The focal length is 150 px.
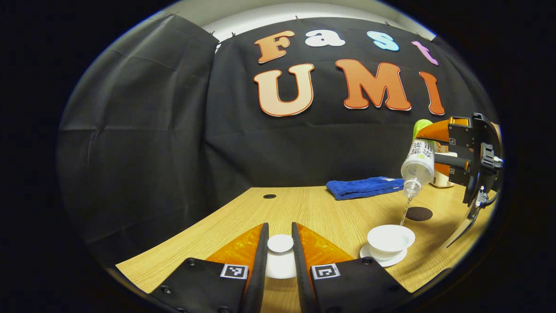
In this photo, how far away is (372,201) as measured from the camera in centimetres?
46.4

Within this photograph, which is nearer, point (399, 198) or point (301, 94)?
point (399, 198)

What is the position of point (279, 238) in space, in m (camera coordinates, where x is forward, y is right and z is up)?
(0.111, 0.001, -0.079)

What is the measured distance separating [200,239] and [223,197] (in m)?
0.610

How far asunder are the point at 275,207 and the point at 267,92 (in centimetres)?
65.9

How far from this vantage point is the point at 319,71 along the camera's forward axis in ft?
2.195

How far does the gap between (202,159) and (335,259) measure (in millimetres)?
821

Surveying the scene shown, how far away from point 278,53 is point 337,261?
103.6cm

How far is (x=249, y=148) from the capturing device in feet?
2.664

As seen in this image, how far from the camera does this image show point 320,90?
2.244 ft

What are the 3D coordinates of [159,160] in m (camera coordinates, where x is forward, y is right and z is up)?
(0.473, -0.489, -0.013)

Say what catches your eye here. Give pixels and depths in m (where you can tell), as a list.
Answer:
- white teacup lid (280, 243): 0.103 m
- folded blue towel (364, 186): 0.549 m
- small white box (441, 178)
- wooden table (315, 210): 0.472 m
- tilted bottle (418, 161)
- dark round coaster (418, 213)

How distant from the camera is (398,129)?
562 mm

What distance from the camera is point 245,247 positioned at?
0.093 metres

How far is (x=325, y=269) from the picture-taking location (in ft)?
0.191

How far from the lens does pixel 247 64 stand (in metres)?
0.777

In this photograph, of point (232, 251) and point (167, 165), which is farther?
point (167, 165)

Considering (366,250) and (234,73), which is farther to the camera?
(234,73)
